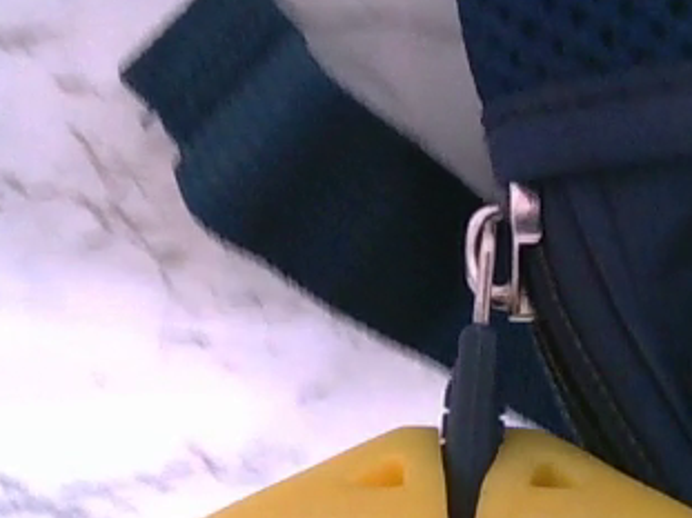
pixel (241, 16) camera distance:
13 centimeters.
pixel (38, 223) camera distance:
14 centimeters.
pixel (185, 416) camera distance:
14 centimeters.
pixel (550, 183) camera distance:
9 centimeters.
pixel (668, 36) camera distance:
9 centimeters.
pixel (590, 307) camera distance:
9 centimeters.
